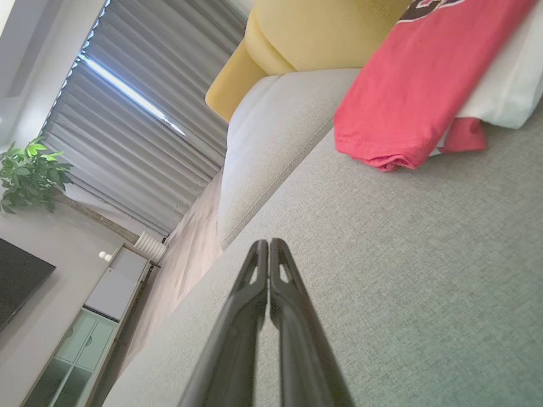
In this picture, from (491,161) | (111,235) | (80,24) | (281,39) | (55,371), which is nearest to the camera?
(491,161)

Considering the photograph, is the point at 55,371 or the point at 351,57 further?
the point at 55,371

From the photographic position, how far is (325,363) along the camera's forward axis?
2.20 inches

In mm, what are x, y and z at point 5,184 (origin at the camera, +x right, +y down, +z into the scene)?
(-2667, -197, 2684)

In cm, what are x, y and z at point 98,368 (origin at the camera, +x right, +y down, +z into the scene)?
(-122.1, 116.2, 182.4)

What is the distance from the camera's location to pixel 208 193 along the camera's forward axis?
3.398 metres

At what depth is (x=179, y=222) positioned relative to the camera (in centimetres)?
404.4

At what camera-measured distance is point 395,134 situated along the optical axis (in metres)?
0.226

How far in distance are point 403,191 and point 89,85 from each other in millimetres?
4030

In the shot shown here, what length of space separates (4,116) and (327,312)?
4.085 meters

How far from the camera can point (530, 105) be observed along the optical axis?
16.6cm

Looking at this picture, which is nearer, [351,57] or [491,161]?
[491,161]

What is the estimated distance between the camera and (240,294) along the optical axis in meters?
0.076

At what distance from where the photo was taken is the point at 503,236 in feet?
0.479

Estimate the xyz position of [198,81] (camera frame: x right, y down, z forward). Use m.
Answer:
(-0.872, -1.445, 3.404)

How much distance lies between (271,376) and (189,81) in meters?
3.690

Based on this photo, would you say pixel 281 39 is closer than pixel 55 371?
Yes

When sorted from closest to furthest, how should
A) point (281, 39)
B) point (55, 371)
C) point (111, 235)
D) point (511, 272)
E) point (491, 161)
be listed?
point (511, 272) < point (491, 161) < point (281, 39) < point (55, 371) < point (111, 235)

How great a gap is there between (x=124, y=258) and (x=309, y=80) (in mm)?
2749

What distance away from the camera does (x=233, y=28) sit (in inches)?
127.53

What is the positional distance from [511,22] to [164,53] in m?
3.711

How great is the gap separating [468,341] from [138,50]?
389.5 centimetres

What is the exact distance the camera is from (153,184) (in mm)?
3836
